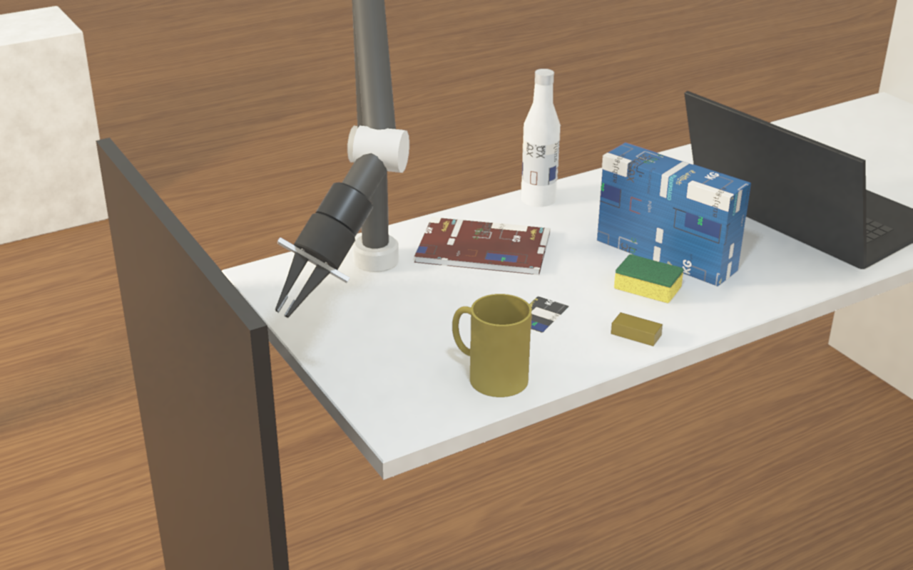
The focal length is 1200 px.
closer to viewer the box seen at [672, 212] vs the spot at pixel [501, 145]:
The box seen at [672, 212]
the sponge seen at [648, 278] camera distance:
1.78 m
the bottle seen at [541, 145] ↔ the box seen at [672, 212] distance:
0.28 m
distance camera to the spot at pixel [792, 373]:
2.74 m
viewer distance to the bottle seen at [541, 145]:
1.99 m
